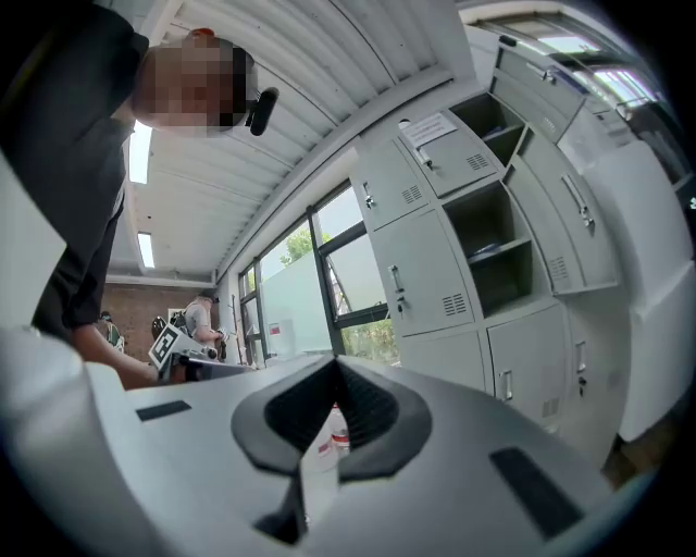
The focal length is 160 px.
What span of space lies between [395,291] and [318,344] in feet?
5.23

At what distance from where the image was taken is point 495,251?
457 mm

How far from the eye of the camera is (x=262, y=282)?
2.96 meters

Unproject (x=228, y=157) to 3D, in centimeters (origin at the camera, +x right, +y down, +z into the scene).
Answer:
(-126.9, -134.8, 138.2)

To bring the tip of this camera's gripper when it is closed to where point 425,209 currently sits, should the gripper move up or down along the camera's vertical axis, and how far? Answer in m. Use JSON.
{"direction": "up", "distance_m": 0.317}

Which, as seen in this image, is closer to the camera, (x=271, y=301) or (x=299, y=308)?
(x=299, y=308)

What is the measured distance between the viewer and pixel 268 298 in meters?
2.78

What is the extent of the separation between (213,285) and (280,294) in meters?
2.55

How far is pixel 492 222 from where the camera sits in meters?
0.68

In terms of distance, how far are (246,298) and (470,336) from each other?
3.81m

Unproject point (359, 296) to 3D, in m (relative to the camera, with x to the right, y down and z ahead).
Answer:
(0.174, 0.195, 1.675)

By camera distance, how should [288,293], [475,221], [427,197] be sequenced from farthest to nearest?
[288,293] > [475,221] > [427,197]

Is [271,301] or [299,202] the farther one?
[271,301]

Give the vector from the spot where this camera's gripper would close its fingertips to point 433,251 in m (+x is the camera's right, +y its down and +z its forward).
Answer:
(0.338, -0.146, 0.445)

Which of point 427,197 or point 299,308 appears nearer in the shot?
point 427,197

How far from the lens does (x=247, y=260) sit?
316.1 centimetres

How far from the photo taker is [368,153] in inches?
29.66

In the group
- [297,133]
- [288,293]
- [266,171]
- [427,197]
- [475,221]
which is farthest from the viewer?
[288,293]

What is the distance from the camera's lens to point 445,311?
51.1 centimetres

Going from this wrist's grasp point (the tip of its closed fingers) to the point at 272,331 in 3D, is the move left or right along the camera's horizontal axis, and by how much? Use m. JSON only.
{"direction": "left", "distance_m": 0.649}

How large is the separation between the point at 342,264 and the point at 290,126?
1.60 m

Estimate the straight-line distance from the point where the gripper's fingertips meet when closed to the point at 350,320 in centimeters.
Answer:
154.5

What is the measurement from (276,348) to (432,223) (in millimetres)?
1542

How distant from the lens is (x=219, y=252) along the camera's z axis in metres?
3.06

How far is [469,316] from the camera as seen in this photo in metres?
0.46

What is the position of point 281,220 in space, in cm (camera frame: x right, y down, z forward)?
(-89.5, -83.6, 225.8)

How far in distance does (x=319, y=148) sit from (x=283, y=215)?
1030 mm
